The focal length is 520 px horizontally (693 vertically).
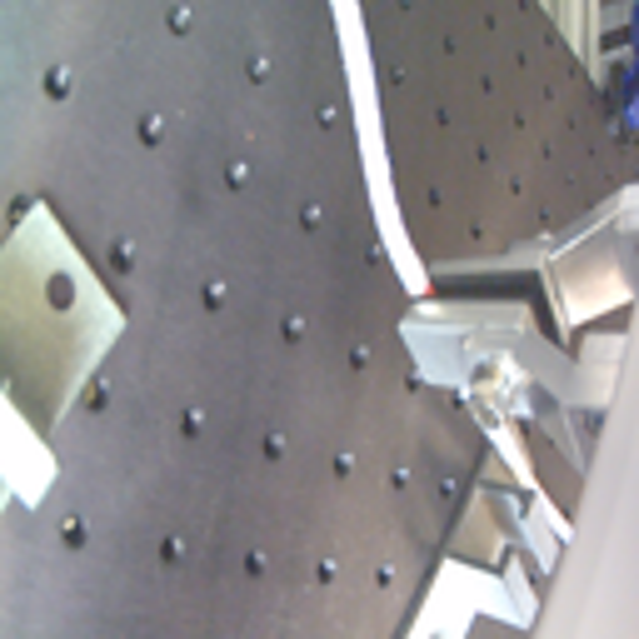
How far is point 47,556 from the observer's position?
0.103m

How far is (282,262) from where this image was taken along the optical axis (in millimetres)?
142

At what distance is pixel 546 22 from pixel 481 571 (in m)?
0.204

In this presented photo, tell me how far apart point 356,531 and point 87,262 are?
97 mm

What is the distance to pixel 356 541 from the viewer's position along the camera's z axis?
0.508 ft

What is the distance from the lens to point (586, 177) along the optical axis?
257mm

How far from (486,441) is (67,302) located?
15.4cm

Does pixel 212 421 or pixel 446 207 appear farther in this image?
pixel 446 207

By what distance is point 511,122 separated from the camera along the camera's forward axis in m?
0.212

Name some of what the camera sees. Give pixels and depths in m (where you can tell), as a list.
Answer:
- cable [376,157]
- bracket [57,307]: 0.105 m

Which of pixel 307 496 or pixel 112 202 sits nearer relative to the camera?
pixel 112 202

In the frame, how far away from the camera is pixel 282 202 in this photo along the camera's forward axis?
0.142 m

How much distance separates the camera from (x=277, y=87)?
142 millimetres

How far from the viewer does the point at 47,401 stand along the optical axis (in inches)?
4.00

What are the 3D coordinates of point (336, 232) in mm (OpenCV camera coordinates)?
(6, -19, 153)

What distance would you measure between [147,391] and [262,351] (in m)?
0.032

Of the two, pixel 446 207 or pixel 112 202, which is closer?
pixel 112 202

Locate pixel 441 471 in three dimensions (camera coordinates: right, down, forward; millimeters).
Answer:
(45, 41, 178)
